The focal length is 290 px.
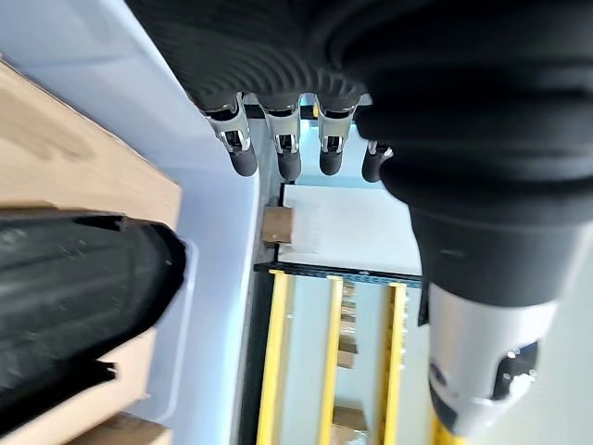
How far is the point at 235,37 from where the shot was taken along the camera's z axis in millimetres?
65

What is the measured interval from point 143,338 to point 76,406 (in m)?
0.08

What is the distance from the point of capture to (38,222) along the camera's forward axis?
19.0cm

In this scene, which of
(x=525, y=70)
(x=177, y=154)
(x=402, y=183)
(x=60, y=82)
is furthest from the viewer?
(x=177, y=154)

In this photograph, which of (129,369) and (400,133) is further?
(129,369)

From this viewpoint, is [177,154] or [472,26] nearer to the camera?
[472,26]

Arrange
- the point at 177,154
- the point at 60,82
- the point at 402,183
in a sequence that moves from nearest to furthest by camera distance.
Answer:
the point at 402,183 < the point at 60,82 < the point at 177,154

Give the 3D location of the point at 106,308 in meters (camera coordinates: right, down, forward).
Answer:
(-0.166, 0.058, 0.246)

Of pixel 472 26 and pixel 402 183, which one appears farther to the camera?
pixel 402 183

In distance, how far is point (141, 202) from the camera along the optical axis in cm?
29.1

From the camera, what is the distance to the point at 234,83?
8.4 centimetres

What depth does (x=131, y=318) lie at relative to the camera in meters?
0.27

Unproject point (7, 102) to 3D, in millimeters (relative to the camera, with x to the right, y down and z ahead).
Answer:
(-175, -81, 170)

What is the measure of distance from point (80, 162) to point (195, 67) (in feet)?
0.67

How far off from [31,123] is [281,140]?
0.17m

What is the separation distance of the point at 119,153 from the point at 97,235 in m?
0.08

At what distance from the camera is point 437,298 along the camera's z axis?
0.07 meters

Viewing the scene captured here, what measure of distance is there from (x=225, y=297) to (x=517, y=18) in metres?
0.38

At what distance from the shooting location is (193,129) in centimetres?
31.4

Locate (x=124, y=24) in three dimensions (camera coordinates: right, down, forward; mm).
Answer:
(-112, -135, 182)

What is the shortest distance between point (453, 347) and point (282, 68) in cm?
8.0

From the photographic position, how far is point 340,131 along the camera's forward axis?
0.500 ft

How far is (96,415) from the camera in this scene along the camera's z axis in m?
0.25
